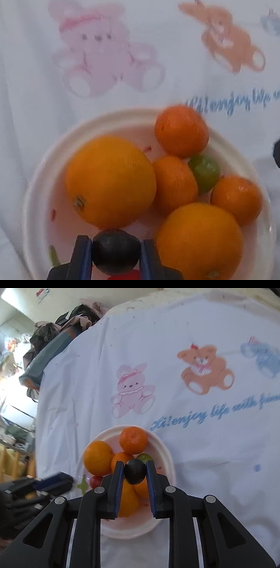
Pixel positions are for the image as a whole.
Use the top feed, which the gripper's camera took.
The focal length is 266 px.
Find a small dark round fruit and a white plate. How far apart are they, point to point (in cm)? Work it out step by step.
Small dark round fruit: at (115, 251), depth ≈ 11.2 cm
White plate: at (259, 179), depth ≈ 20.6 cm
Gap in the image plane ≈ 13.0 cm
Depth gap = 20.6 - 11.2 = 9.4 cm
Straight-line distance = √(gap in the image plane² + depth gap²) = √(13.0² + 9.4²) = 16.0 cm
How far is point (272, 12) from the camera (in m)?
0.346
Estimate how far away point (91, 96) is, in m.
0.235
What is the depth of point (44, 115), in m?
0.216
